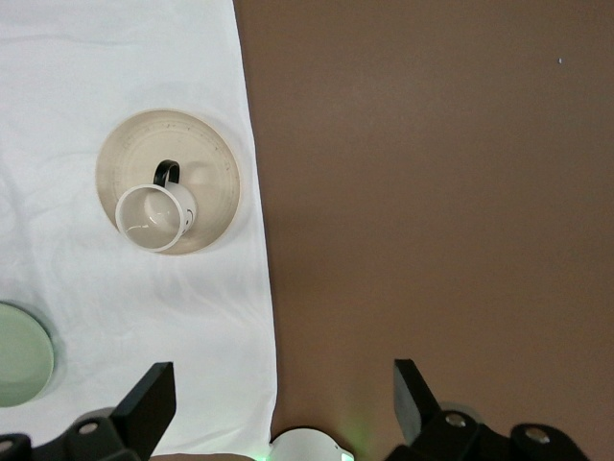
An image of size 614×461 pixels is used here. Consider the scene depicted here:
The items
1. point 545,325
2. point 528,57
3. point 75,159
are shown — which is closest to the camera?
point 528,57

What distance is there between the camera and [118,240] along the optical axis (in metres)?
0.620

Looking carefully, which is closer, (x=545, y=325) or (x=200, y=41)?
(x=200, y=41)

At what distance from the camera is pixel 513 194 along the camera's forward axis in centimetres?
59.5

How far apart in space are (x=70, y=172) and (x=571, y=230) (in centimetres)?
82.5

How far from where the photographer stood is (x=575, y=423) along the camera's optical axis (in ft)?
2.231

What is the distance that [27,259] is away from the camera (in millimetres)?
630

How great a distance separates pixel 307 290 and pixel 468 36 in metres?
0.466

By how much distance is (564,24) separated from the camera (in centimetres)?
54.2

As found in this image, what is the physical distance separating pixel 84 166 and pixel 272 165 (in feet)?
1.002

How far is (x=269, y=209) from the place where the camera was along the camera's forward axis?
60.6 centimetres

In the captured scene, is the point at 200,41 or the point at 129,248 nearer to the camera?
the point at 200,41

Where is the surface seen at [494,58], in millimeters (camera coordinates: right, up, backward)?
(278, 261, -552)

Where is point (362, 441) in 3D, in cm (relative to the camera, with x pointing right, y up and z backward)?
(10.0, -39.5, -69.7)

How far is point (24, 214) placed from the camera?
0.614 m

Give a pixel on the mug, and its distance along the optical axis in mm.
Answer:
(152, 218), 594 mm

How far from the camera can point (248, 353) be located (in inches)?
25.96

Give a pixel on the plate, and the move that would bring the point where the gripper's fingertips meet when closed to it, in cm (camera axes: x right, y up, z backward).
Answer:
(212, 174), offset (-14.3, 15.1, -42.6)

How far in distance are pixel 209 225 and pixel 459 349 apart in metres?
0.481
